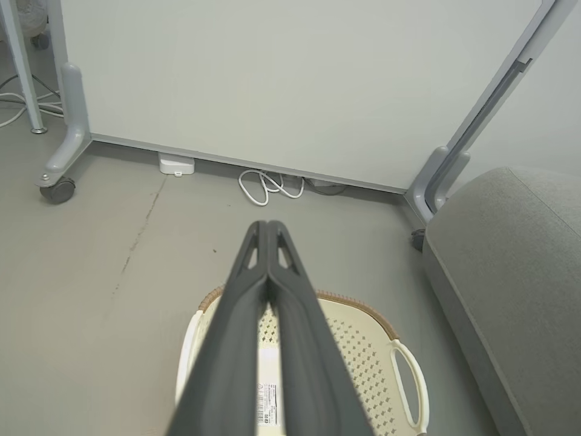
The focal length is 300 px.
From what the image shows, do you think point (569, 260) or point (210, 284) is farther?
point (210, 284)

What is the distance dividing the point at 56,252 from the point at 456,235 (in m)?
0.794

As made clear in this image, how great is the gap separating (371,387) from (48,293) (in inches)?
21.66

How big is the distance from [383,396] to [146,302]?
41.2cm

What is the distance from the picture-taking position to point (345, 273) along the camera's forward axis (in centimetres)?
70.7

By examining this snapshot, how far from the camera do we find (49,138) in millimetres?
766

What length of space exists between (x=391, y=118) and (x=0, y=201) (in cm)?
92.4

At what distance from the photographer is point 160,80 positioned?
25.10 inches

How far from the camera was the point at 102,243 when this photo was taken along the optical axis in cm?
57.9

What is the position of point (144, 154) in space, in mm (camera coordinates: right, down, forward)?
(-422, -186, 825)

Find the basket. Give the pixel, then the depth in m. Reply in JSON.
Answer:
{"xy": [366, 358], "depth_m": 0.459}

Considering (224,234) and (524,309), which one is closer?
(524,309)

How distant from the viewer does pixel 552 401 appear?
15.38 inches

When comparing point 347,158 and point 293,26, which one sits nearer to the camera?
point 293,26

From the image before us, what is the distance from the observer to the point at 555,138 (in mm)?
834

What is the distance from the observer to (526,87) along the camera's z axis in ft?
2.380

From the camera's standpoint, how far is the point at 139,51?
0.592 meters

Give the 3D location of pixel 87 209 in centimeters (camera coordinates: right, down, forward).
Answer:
(-45.3, -1.8, 62.7)
